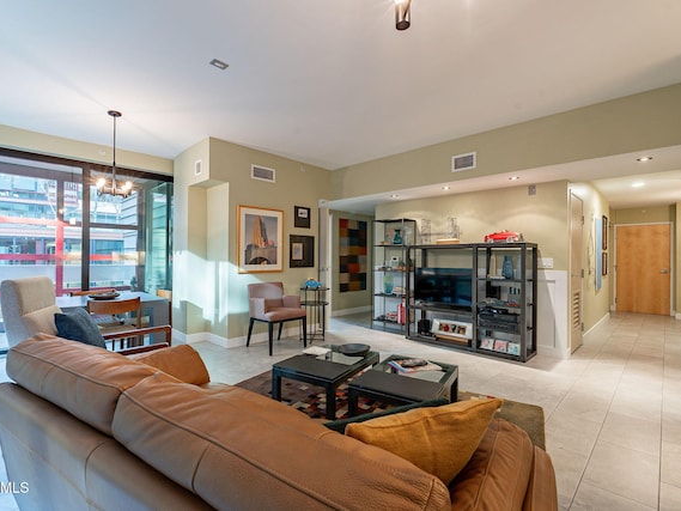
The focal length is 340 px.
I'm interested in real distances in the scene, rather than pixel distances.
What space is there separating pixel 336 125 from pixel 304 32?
5.41 feet

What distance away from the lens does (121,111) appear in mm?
3512

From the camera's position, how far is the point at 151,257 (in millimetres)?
5247

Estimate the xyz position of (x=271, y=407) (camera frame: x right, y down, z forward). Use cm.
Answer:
(-18, 40, 87)

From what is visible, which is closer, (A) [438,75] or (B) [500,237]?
(A) [438,75]

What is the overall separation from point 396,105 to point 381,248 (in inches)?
124

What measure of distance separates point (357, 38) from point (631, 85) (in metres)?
2.54

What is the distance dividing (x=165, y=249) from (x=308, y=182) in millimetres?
2562

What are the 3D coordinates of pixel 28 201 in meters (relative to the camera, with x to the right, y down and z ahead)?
(-4.08, -0.70, 4.19)

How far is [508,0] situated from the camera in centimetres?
206

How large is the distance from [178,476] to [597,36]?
3.37 m

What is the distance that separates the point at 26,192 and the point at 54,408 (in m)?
4.70

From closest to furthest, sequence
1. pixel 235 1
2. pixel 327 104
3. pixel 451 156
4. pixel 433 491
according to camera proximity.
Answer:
pixel 433 491 → pixel 235 1 → pixel 327 104 → pixel 451 156

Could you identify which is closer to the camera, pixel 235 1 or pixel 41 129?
pixel 235 1

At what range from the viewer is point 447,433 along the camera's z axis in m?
0.84

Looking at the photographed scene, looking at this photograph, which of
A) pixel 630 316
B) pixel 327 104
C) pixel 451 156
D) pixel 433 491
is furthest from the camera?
pixel 630 316

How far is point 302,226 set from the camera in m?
5.45

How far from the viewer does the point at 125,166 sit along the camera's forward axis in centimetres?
481

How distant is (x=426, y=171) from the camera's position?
4.68 meters

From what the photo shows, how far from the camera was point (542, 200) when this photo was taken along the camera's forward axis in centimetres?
451

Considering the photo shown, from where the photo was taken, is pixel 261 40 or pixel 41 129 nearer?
pixel 261 40

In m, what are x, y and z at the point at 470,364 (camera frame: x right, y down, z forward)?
(1.54, 1.29, 4.06)

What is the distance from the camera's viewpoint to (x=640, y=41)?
97.2 inches
